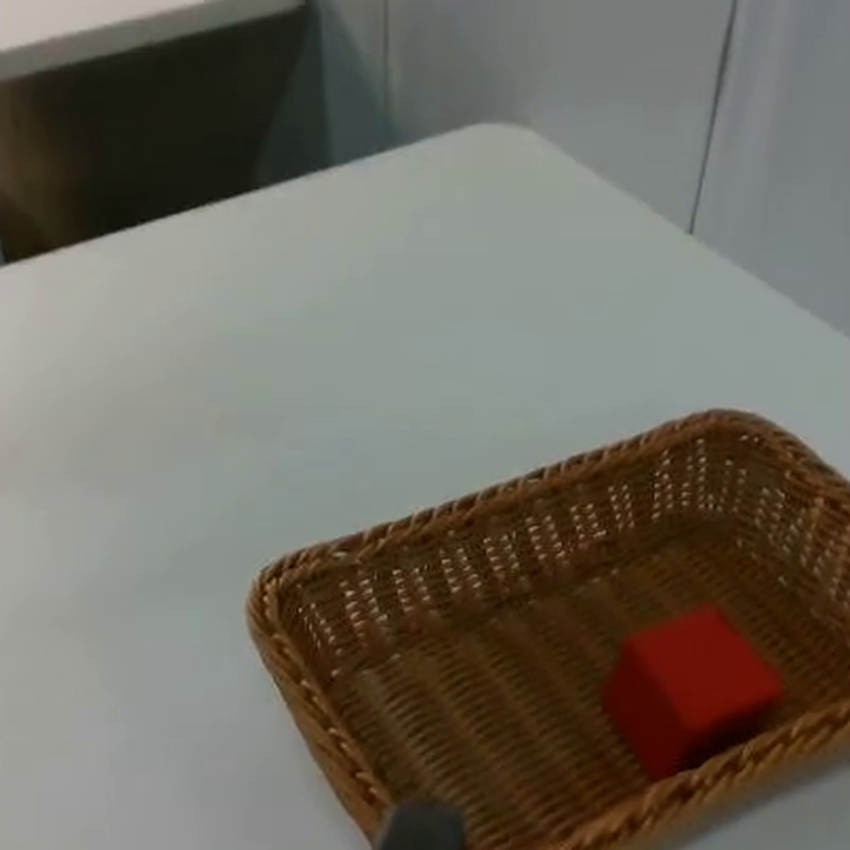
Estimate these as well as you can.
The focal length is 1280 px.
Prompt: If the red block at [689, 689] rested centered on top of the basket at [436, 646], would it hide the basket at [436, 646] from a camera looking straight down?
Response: No.

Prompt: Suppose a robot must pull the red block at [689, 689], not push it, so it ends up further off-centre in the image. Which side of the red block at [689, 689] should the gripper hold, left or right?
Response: Right.

